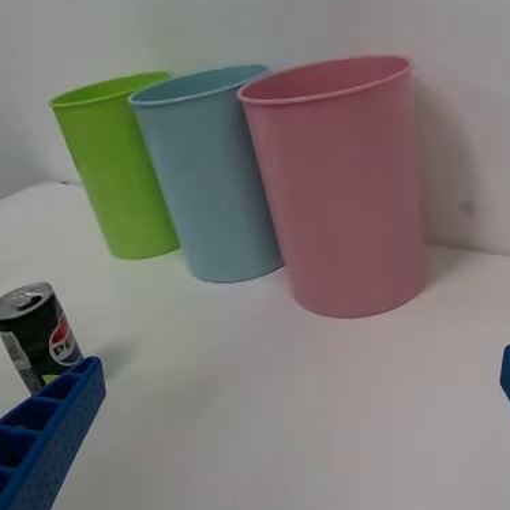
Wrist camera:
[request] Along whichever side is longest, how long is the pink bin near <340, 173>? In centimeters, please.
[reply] 25.9
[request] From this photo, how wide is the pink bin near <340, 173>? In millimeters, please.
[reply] 140
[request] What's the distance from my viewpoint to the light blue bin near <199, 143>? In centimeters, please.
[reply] 54.8
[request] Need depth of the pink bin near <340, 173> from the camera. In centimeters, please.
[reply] 45.5
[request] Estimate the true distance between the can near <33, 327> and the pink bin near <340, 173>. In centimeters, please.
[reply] 29.2
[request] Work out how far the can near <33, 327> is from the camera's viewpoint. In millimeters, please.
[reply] 454
